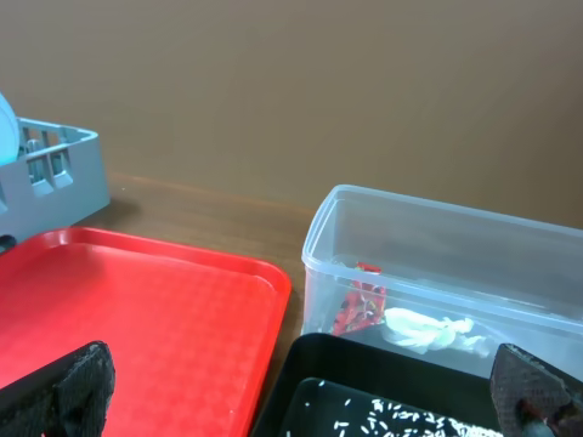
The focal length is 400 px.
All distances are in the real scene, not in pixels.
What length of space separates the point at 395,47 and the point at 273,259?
1.049 ft

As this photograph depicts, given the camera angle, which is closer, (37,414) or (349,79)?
(37,414)

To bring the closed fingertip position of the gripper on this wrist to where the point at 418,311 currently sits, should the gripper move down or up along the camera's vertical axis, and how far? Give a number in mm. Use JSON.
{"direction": "down", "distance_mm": 33}

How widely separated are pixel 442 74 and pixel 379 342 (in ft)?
1.240

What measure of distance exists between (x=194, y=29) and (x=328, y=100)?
0.215 meters

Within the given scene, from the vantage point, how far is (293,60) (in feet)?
1.806

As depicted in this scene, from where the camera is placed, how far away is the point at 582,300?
41.7cm

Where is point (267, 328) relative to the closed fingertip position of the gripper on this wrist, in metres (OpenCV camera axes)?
(-0.024, 0.069, 0.277)

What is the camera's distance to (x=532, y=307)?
1.422 ft

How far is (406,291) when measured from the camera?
28.0 centimetres

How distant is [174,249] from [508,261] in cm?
37.6

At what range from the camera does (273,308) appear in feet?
1.308

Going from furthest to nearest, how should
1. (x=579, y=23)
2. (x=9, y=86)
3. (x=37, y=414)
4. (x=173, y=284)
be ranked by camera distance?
1. (x=9, y=86)
2. (x=579, y=23)
3. (x=173, y=284)
4. (x=37, y=414)

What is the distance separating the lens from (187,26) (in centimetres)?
56.3

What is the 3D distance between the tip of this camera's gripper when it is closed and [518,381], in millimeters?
48

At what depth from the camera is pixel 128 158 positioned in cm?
67.8

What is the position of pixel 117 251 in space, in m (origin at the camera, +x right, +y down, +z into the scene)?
(-0.202, 0.039, 0.463)

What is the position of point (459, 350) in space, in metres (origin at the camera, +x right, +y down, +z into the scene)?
(0.131, 0.103, 0.303)

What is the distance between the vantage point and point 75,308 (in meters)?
0.372

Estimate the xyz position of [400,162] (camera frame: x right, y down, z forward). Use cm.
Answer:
(16.1, -8.4, 57.8)

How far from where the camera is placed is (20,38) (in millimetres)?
630

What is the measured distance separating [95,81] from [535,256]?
0.667m

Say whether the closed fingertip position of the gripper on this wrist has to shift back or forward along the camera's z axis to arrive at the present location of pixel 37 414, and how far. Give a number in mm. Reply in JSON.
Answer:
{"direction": "back", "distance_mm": 25}

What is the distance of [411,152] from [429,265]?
0.188 meters

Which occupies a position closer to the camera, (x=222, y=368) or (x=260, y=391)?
(x=260, y=391)

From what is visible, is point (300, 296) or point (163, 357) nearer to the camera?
point (163, 357)

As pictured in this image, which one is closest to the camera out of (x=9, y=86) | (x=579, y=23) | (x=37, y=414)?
(x=37, y=414)
